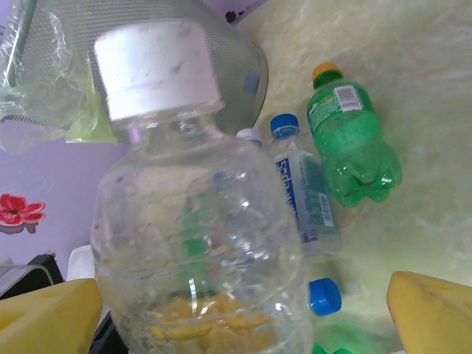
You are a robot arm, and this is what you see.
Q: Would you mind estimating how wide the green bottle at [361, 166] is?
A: The physical width of the green bottle at [361, 166] comes out to 5.6 cm.
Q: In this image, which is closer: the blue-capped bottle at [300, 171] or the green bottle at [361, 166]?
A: Between the blue-capped bottle at [300, 171] and the green bottle at [361, 166], the lens is nearest to the green bottle.
